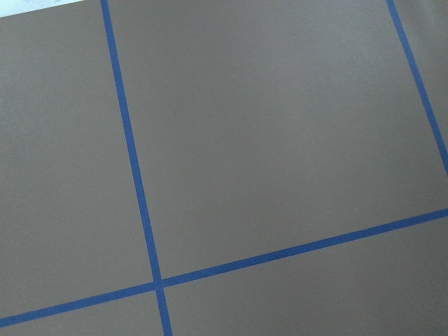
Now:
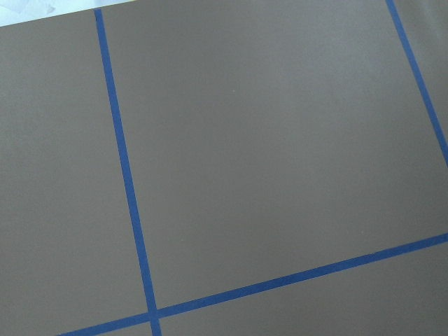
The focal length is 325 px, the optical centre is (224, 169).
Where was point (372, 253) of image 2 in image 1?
[365, 229]
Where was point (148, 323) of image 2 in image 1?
[154, 291]
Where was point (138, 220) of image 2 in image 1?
[144, 198]
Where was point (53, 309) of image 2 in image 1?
[65, 279]
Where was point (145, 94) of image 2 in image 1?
[150, 79]
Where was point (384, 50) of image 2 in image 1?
[379, 36]
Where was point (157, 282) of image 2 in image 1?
[161, 255]
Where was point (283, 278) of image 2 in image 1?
[280, 252]
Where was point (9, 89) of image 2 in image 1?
[21, 74]
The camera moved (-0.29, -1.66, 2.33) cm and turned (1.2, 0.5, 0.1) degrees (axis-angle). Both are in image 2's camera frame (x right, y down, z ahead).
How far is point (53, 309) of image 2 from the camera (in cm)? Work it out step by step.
Same point in image 1: (65, 279)
Lens distortion: small
With the camera's turn undone = (65, 279) rotated by (-1.2, -0.5, -0.1) degrees = (60, 287)
Shift in y = 287 - 309 = -22 px
Pixels from centre = 287 - 169 = 118 px
Depth = (focal length * move down - pixels from centre * move ahead) / shift = (325 * (-1.66) - 118 * 2.33) / (-22) = (-539.5 - 274.94) / (-22) = -814.44 / (-22) = 37.0 cm
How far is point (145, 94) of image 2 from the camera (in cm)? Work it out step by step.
Same point in image 1: (150, 79)
Lens distortion: small
With the camera's turn undone = (150, 79) rotated by (-1.2, -0.5, -0.1) degrees = (147, 86)
Shift in y = 86 - 94 = -8 px, too small to triangulate
Estimated depth ≈ 42.5 cm
